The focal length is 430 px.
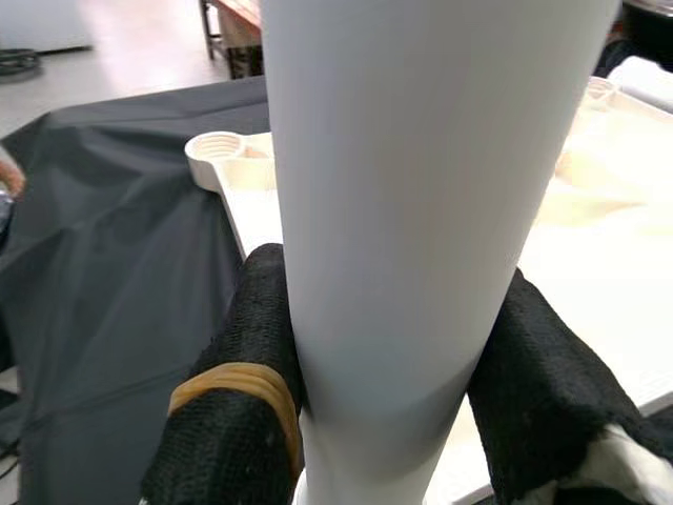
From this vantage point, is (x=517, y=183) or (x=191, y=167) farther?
(x=191, y=167)

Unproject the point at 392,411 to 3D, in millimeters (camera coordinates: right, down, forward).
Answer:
(9, 26, 67)

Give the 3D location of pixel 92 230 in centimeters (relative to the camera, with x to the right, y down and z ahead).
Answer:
(-18.3, -1.1, 31.3)

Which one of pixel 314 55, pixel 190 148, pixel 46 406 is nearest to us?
pixel 314 55

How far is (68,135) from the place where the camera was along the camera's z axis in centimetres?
40.9

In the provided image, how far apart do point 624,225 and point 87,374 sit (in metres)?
0.357

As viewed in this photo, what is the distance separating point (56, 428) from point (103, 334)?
0.056 m

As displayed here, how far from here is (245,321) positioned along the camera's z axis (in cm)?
6.5

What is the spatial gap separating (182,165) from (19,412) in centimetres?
22.1

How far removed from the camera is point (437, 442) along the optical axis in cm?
8.2

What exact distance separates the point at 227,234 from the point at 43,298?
0.124 metres

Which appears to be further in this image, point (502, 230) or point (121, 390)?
point (121, 390)

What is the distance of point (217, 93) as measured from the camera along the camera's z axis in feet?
1.548

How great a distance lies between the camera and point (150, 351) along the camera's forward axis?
0.800ft

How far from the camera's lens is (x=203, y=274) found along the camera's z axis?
0.936 feet

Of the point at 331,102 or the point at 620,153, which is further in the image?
the point at 620,153

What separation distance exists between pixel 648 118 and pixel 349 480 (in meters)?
0.460

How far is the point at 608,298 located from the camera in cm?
25.9

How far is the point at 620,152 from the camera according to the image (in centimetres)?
36.0

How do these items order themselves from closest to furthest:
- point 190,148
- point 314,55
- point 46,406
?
point 314,55, point 46,406, point 190,148

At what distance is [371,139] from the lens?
4.9 centimetres

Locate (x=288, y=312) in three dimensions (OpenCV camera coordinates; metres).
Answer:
(-0.008, 0.011, 0.069)

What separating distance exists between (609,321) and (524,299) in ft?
0.721
